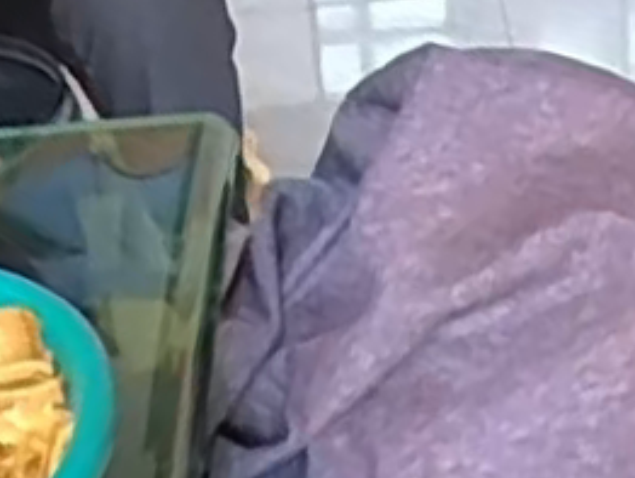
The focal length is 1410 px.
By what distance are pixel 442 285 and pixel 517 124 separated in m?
0.154

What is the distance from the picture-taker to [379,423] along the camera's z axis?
30.18 inches

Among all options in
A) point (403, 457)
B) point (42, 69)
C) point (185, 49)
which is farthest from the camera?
point (42, 69)

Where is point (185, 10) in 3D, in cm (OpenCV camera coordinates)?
(-10.5, -18.0, 110.8)

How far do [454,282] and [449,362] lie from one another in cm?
4.6

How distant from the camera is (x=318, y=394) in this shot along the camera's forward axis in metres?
0.775

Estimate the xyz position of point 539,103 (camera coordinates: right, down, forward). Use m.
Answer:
(0.139, -0.085, 0.883)

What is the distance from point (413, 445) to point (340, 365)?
2.23 inches

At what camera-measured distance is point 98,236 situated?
4.893 feet

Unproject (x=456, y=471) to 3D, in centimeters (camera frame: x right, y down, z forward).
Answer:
(7.1, 11.9, 73.8)

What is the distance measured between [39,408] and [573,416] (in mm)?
310

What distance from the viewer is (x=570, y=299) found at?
0.774 metres

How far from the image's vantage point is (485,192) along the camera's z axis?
0.824 m

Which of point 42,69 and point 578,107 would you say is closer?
point 578,107

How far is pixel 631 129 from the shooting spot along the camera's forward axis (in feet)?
2.862

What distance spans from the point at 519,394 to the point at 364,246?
0.376ft

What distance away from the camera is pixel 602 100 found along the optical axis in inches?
34.75

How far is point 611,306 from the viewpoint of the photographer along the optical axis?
76.8cm

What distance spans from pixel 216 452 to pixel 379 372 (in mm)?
110

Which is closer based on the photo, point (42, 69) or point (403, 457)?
point (403, 457)

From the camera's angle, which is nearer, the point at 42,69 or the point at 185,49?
the point at 185,49

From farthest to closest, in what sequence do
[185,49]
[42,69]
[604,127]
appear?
[42,69] > [185,49] > [604,127]

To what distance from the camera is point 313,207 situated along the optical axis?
40.46 inches
